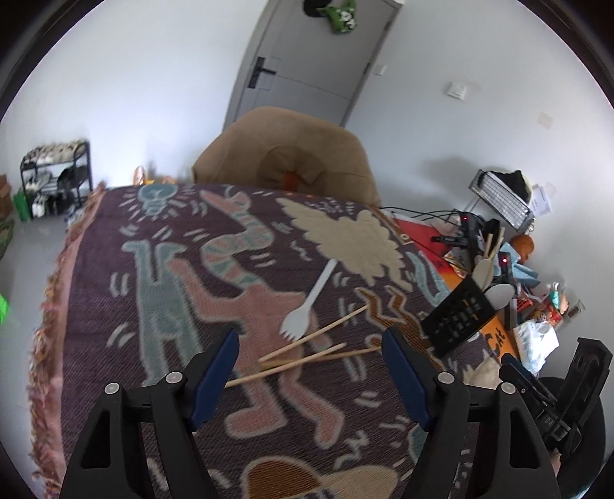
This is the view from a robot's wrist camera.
Query: How far away from the viewer does the point at (160, 138) sit?
Result: 118.0 centimetres.
Query: what is distance of the point at (360, 269) to the camera
Result: 40.1 centimetres.
Query: 30 centimetres — is the point at (355, 459) closer than that to the camera? Return a boolean.
Result: True
